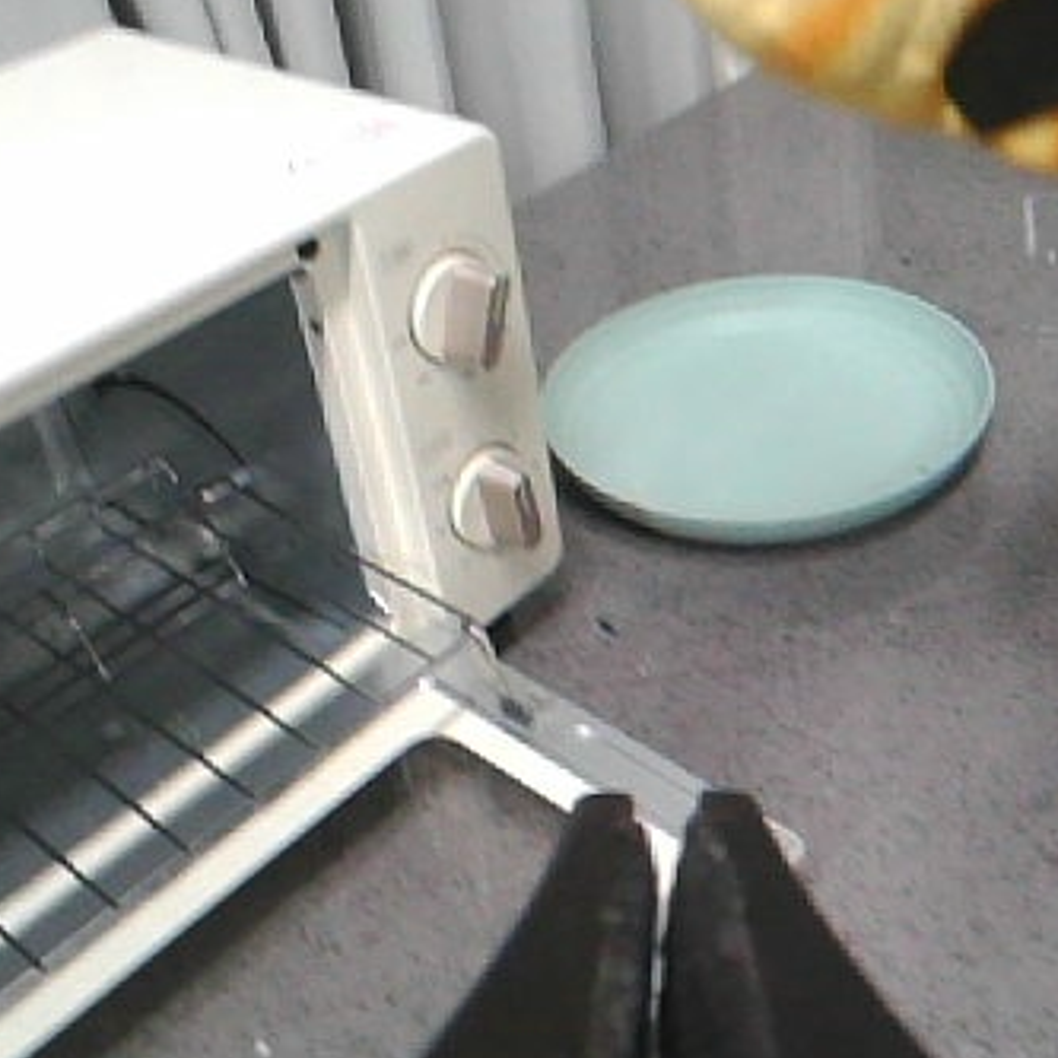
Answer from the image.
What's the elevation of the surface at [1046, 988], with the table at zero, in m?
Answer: It's 0.000 m up.
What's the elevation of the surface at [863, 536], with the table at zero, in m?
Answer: Its height is 0.000 m.
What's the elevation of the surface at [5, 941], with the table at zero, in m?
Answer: It's 0.041 m up.
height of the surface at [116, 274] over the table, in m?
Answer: Its height is 0.204 m.
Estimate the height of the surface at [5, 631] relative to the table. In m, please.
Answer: It's 0.032 m up.
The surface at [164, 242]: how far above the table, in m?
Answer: It's 0.204 m up.
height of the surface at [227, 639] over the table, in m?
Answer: It's 0.033 m up.
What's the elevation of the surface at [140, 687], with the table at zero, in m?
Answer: Its height is 0.030 m.
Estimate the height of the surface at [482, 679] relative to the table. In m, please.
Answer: Its height is 0.037 m.
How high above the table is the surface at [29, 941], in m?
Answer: It's 0.041 m up.
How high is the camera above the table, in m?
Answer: It's 0.391 m up.
